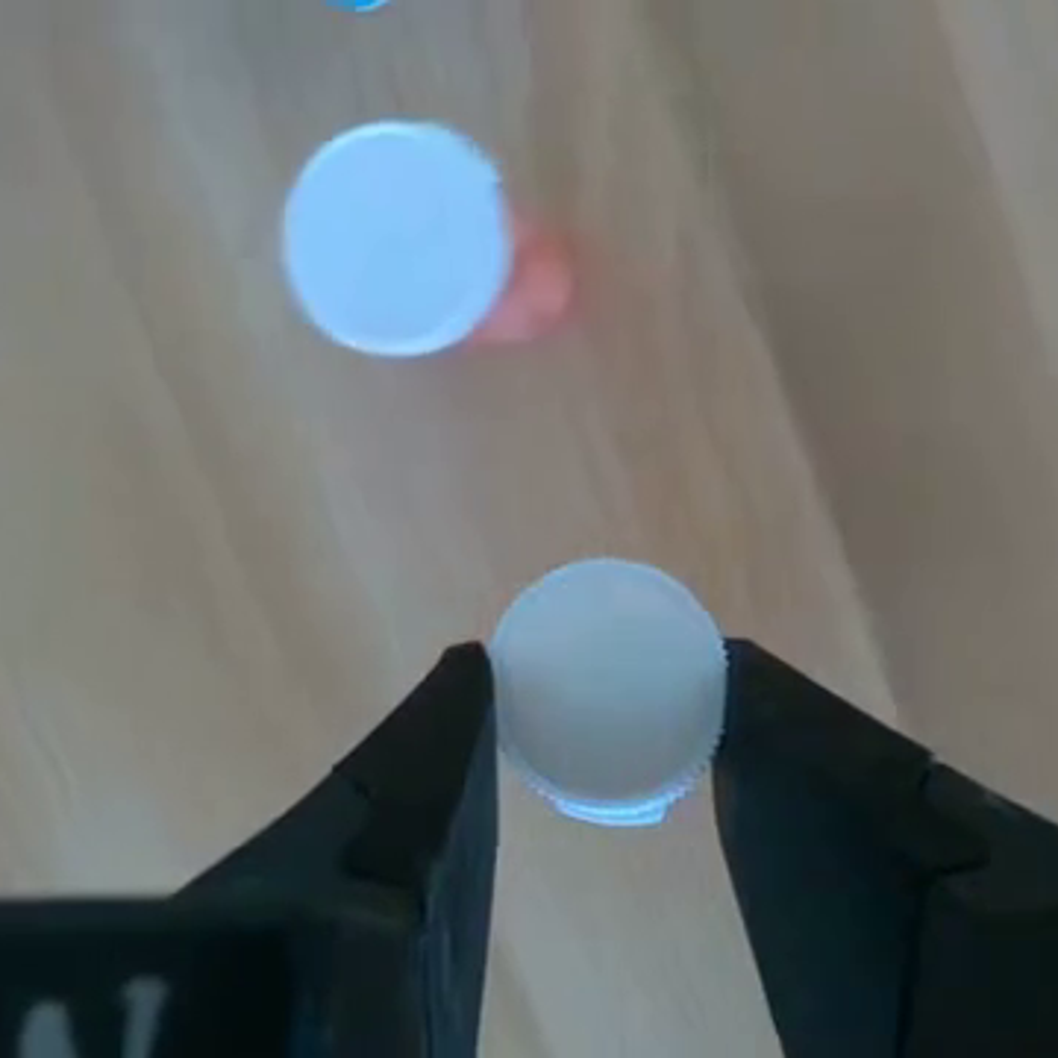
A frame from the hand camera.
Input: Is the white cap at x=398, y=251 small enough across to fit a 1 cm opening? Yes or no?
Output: no
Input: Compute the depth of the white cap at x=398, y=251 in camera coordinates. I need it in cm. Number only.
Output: 11.2
